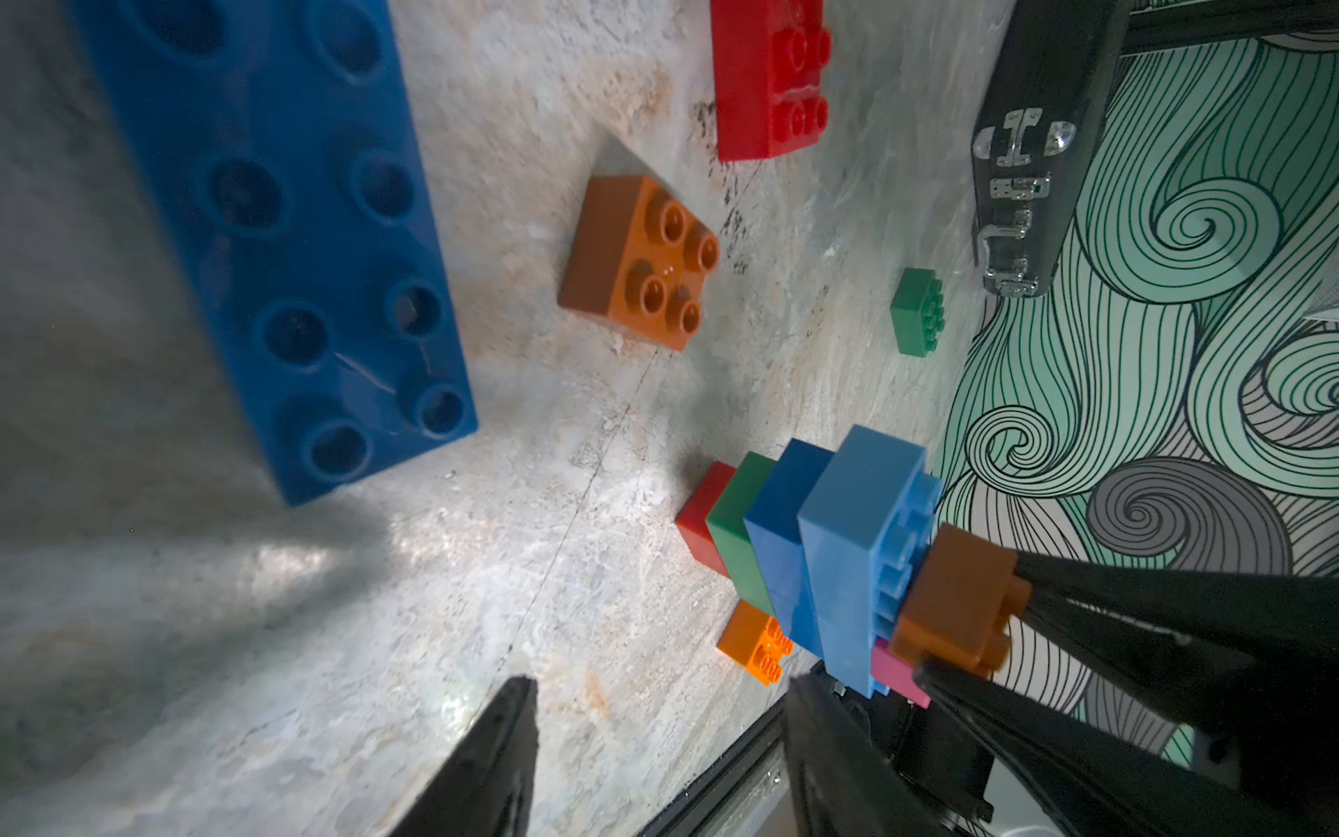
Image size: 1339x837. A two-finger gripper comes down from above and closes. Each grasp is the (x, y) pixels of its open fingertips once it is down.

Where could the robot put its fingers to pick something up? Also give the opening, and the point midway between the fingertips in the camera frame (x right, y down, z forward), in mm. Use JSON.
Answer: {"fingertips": [[590, 135], [634, 383]], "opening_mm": 61, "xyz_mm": [-12, -38, 125]}

